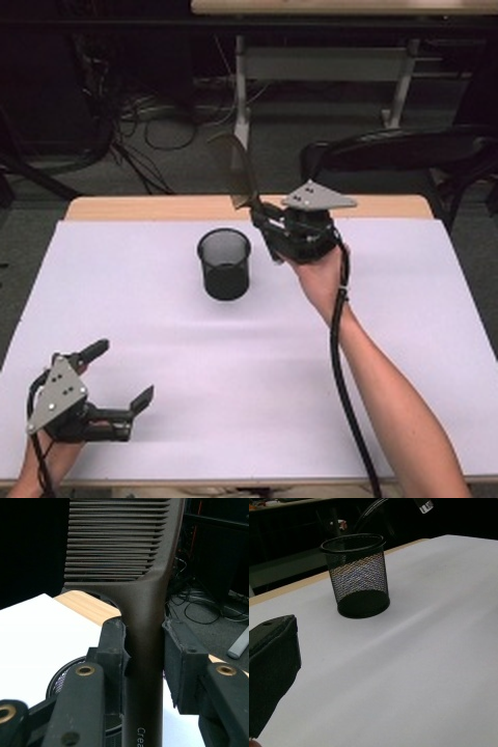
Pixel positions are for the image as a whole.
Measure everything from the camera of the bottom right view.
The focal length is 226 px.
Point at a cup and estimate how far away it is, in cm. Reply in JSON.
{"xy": [357, 576], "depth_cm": 29.5}
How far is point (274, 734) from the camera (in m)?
0.18
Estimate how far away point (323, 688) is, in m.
0.22
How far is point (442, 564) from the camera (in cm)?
48.3
